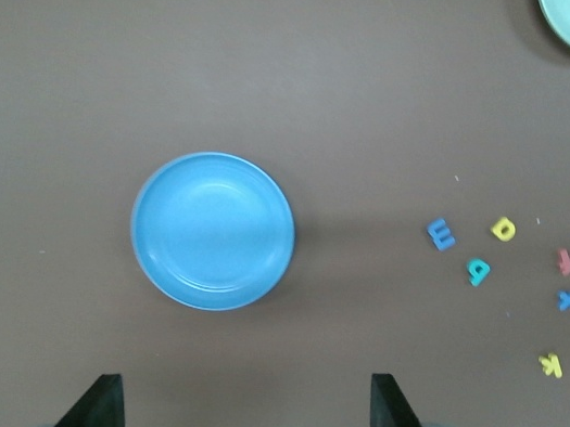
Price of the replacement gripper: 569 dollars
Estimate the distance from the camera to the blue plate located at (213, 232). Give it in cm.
53.2 centimeters
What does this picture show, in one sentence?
A top-down view of a grey surface with a round blue plate, several small colourful letter-shaped pieces on the right, part of a light turquoise round object in the top right corner, and two dark gripper fingers at the bottom edge.
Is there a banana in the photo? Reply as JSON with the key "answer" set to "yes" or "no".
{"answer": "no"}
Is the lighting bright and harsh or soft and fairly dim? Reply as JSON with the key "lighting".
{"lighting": "soft and fairly dim"}
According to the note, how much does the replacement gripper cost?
569 dollars
